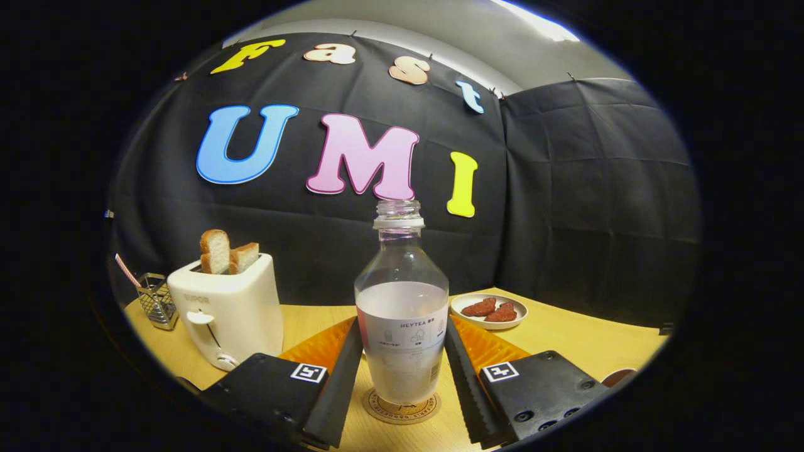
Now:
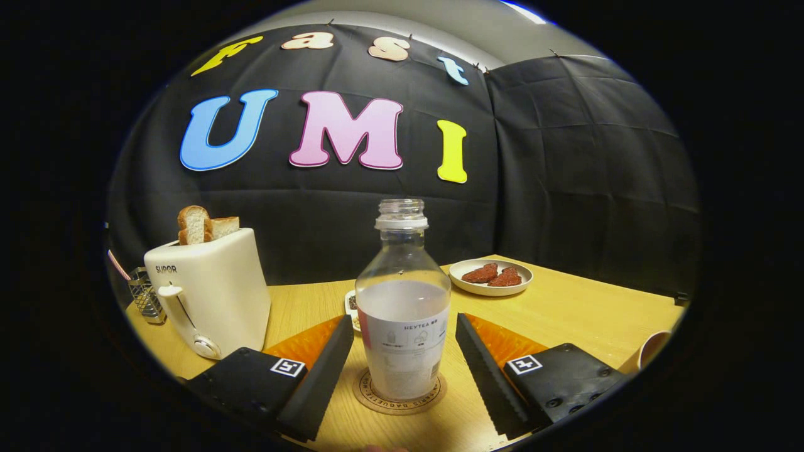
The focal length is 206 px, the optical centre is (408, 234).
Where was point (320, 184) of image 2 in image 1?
[335, 212]
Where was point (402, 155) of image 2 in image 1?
[414, 188]
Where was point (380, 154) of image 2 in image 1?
[394, 186]
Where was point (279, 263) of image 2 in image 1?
[292, 285]
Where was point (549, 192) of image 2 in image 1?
[553, 226]
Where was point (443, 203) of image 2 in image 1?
[449, 236]
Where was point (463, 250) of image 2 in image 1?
[465, 283]
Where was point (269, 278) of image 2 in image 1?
[282, 297]
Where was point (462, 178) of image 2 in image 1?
[470, 212]
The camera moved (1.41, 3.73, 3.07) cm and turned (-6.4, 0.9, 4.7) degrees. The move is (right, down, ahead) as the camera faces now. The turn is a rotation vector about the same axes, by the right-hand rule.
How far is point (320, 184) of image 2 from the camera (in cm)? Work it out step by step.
In image 1: (335, 212)
Lens distortion: too large to triangulate
Estimated depth ≈ 48.3 cm
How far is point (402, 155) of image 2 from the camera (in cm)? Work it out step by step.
In image 1: (414, 188)
Lens distortion: too large to triangulate
Estimated depth ≈ 61.2 cm
